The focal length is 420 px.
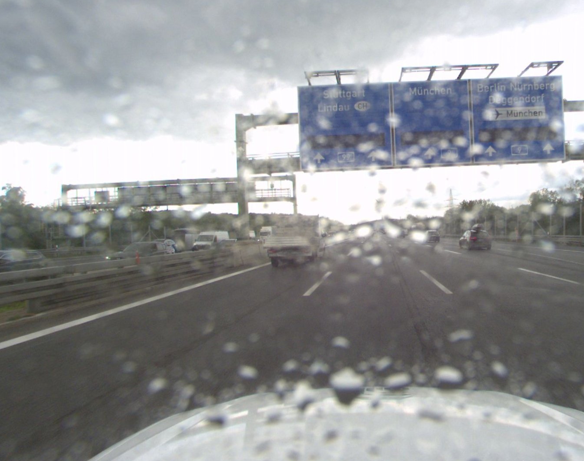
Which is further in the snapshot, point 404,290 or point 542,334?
point 404,290

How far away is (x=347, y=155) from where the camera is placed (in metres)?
26.9

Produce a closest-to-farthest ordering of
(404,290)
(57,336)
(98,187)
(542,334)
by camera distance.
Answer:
(542,334)
(57,336)
(404,290)
(98,187)

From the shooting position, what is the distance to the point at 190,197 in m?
52.3

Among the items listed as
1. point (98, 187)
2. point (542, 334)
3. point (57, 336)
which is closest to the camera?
point (542, 334)

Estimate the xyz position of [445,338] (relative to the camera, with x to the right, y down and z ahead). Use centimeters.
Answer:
(220, 153, 573)

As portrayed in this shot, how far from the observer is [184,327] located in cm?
768

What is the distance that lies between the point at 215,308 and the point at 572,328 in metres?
6.79

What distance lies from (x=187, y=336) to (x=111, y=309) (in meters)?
3.62

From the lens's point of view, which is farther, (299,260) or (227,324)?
(299,260)

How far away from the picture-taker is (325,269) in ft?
58.8

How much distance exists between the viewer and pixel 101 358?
5.84 metres

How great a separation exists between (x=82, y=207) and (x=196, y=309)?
4890cm

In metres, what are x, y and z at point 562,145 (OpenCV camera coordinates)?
(17.23, -5.36, 24.16)

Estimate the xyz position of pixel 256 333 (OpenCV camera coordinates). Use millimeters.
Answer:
(-483, 1570, 6754)

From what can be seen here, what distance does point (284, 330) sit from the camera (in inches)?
270

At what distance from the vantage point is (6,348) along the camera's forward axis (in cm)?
687

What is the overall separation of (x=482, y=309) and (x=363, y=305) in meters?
2.41

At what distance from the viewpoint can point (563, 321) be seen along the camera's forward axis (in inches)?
244

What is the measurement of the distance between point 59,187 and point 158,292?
48561 millimetres

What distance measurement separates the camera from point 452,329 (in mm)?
6158

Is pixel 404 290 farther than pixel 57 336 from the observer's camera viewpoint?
Yes

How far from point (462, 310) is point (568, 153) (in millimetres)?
24566
